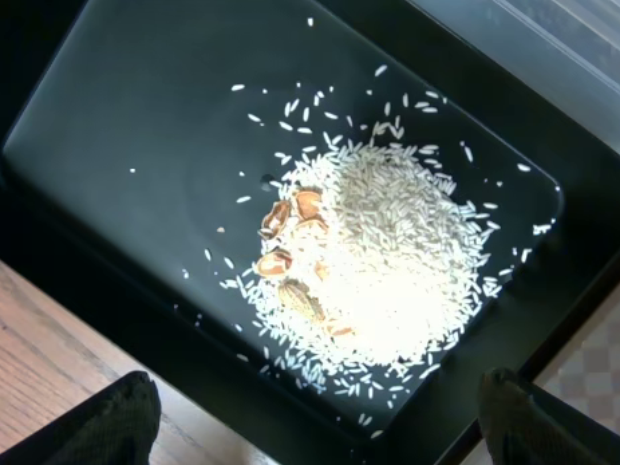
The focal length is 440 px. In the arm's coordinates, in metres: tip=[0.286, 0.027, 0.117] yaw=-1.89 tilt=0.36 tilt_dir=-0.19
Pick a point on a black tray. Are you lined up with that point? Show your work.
Black tray: at (101, 229)
Spot straight below the gripper: (324, 284)
Offset right in the picture ≈ -0.117 m
Offset up in the picture ≈ 0.025 m
Picture right, in the arm's axes = (cos(yaw), sin(yaw)) = (cos(-1.89), sin(-1.89)) = (-0.314, -0.949)
Picture up, in the arm's axes = (-sin(yaw), cos(yaw)) = (0.949, -0.314)
Move = offset right × picture right + offset up × picture up = -0.117 × (-0.314, -0.949) + 0.025 × (0.949, -0.314) = (0.060, 0.103) m
Goal = tip + move = (0.286, 0.027) + (0.060, 0.103) = (0.346, 0.130) m
Distance to move = √(0.060² + 0.103²) = 0.119 m
Lined up (within 0.02 m)? 0.119 ≥ 0.02, so no
